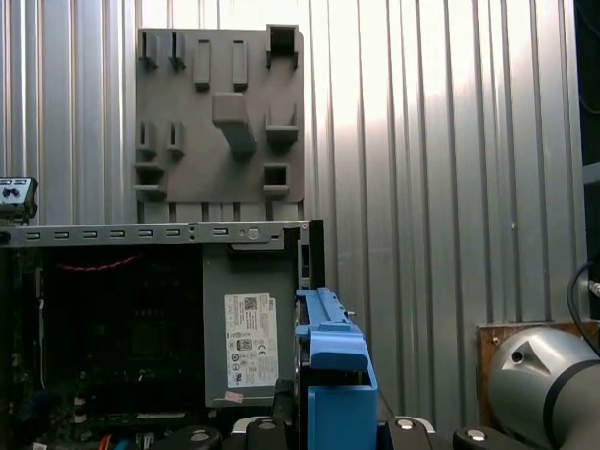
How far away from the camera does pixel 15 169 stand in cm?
48.0

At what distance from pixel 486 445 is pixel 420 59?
1.663 feet

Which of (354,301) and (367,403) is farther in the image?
(354,301)

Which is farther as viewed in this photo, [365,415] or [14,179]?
[14,179]

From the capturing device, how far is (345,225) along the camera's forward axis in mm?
493

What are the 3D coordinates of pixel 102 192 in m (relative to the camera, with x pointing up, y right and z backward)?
(0.040, -0.243, -0.482)

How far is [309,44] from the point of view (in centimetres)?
50.4

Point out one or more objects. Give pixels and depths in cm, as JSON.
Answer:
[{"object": "blue rail", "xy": [342, 416], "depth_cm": 10.8}]

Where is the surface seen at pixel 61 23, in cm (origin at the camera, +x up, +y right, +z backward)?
(25.3, -29.9, -49.3)

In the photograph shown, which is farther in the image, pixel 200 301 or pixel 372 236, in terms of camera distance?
pixel 372 236

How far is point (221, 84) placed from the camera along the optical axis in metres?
0.485

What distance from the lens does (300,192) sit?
488 mm

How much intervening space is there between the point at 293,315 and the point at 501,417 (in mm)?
322

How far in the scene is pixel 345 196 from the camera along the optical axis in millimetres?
495

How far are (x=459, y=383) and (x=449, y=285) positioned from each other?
12.7 cm

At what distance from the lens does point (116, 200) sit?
482mm

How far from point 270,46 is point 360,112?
0.136 meters

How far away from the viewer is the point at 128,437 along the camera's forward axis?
426mm
